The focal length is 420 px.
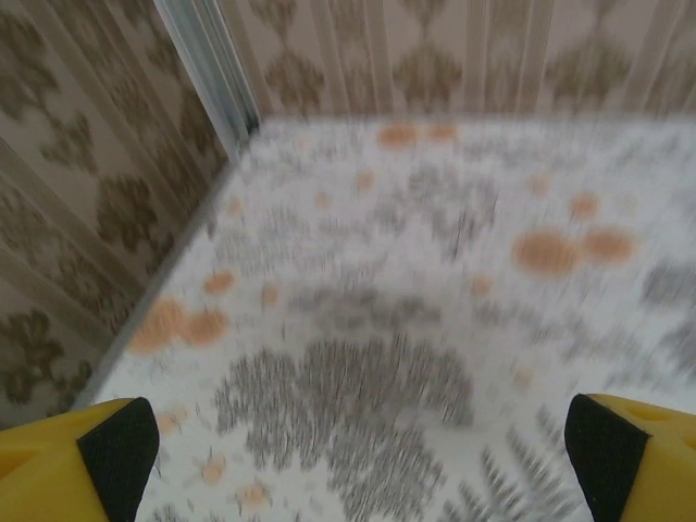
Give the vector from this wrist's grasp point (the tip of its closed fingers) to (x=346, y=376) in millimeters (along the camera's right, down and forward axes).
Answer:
(-5, 36, 165)

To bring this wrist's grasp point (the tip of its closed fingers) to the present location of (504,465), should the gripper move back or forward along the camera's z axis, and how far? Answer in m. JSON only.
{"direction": "forward", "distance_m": 0.119}

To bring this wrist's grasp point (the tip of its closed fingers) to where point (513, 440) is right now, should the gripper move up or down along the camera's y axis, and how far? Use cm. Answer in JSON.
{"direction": "down", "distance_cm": 5.9}

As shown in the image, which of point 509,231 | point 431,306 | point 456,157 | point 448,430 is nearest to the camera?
point 448,430

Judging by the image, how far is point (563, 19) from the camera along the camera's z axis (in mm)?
343

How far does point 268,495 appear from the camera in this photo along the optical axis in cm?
22.4

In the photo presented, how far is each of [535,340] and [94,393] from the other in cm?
29.1

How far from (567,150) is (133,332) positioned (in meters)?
0.37

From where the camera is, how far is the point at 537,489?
0.20m

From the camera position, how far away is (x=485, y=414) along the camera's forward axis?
0.755 ft

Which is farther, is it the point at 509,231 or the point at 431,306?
the point at 509,231

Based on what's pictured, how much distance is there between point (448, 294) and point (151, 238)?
286 mm

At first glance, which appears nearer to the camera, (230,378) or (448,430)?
(448,430)

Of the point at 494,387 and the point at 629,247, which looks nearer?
the point at 494,387

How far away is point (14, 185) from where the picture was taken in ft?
0.92

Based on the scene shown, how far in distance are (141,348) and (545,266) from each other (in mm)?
284

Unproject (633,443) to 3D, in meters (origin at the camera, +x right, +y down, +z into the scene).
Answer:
(0.049, 0.031, 0.072)

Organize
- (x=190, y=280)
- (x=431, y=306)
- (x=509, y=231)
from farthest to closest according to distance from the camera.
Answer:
1. (x=190, y=280)
2. (x=509, y=231)
3. (x=431, y=306)

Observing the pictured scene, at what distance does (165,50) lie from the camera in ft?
1.30

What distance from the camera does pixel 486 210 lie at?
0.32 m

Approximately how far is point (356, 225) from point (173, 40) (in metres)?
0.26

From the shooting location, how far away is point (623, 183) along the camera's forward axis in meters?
0.32

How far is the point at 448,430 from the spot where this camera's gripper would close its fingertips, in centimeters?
15.5

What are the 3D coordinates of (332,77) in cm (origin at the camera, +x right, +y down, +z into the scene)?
(-2.0, -19.1, 43.9)

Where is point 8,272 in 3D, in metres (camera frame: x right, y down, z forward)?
(-0.231, 0.007, 0.282)

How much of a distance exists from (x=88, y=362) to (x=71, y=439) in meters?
0.33

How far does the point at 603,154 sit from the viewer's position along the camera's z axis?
33.8cm
